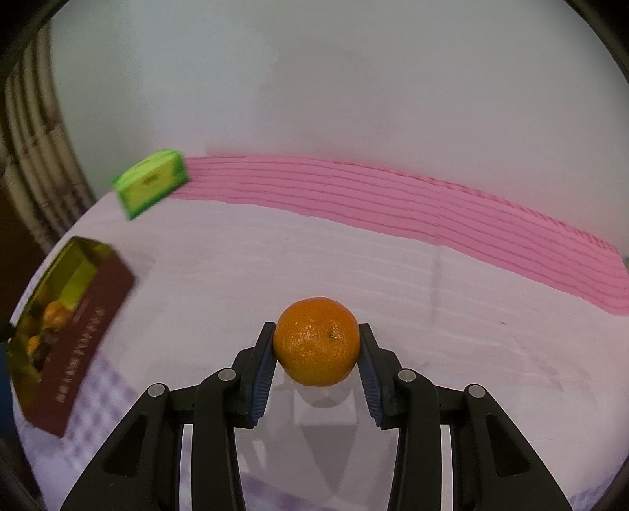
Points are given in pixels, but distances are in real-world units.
[INFO] dist the spot at pixel (260, 454) to the spot at pixel (179, 131): 57.0 centimeters
[INFO] Euclidean distance the spot at pixel (289, 89) to the spot at pixel (225, 310): 32.2 centimeters
[INFO] sensor-to-spot at pixel (379, 452) distance: 11.6 centimeters
[INFO] depth of the spot at pixel (491, 155): 25.0 centimeters
[INFO] more distant: the spot at pixel (260, 454) or the spot at pixel (179, 131): the spot at pixel (179, 131)
[INFO] far object the spot at pixel (225, 310) vs the spot at pixel (462, 155): the spot at pixel (462, 155)
[INFO] estimated depth of the spot at pixel (289, 89): 29.3 centimeters
